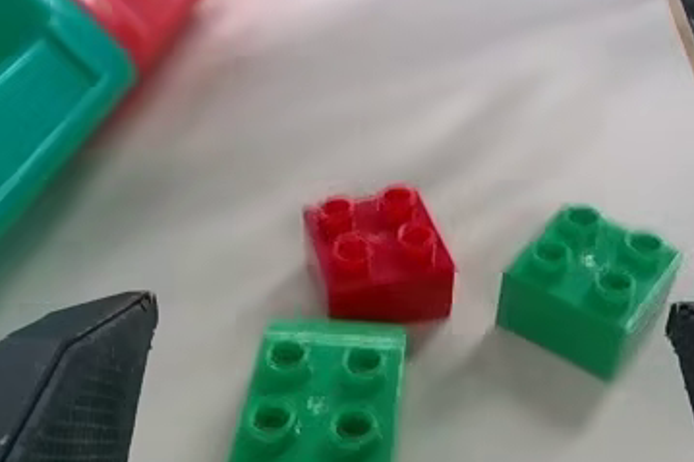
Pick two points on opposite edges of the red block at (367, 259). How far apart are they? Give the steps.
Physical span ≈ 3.3 cm
Opposite edges: (312, 267), (444, 249)
Apparent span = √((444 − 312)² + (267 − 249)²) = 133 px
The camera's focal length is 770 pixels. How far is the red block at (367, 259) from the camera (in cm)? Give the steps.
Depth = focal length × physical span / apparent span = 770 × 3.3 / 133 = 19.1 cm
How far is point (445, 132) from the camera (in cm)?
25.5
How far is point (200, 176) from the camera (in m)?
0.24
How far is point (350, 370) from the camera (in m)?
0.16
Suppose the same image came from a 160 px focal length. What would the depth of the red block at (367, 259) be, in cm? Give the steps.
Depth = focal length × physical span / apparent span = 160 × 3.3 / 133 = 4.0 cm
